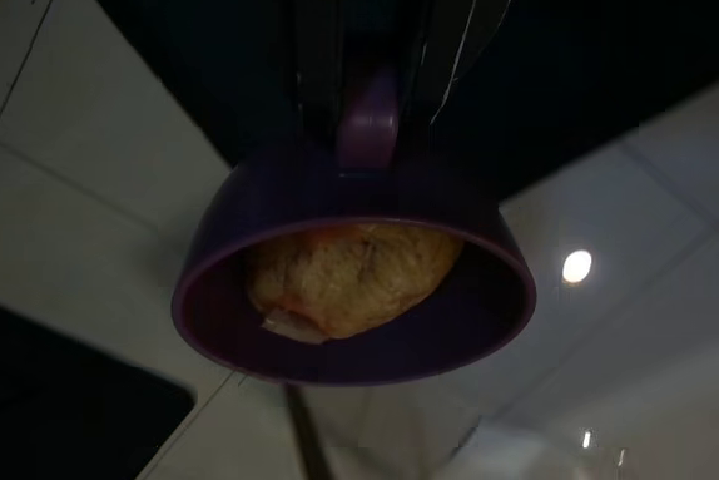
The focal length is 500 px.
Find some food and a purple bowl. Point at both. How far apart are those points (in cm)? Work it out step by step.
Food: at (325, 283), depth ≈ 13.5 cm
Purple bowl: at (211, 323), depth ≈ 15.5 cm
Difference in the image plane ≈ 3.9 cm
Depth difference = 15.5 - 13.5 = 2.0 cm
Total distance = √(difference in the image plane² + depth difference²) = √(3.9² + 2.0²) = 4.4 cm
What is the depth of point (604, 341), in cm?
103.1
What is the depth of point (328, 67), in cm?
7.4
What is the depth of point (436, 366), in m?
0.163
